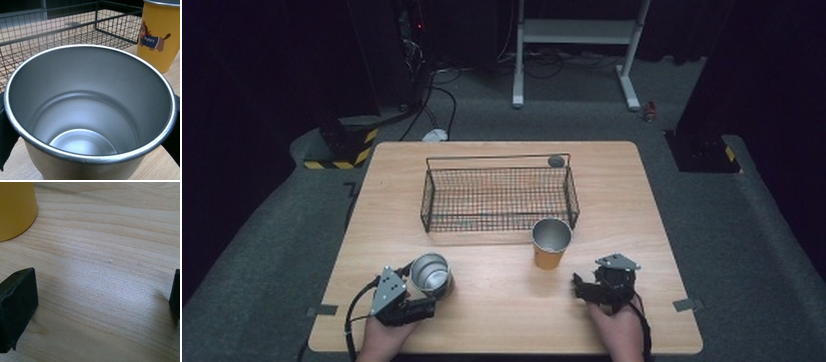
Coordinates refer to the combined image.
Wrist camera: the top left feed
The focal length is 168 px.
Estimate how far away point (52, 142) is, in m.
0.12
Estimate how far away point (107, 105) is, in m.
0.11
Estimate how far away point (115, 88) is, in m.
0.10
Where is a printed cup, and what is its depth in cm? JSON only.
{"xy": [163, 33], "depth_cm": 24.8}
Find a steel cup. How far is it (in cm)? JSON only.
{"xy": [90, 118], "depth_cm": 12.9}
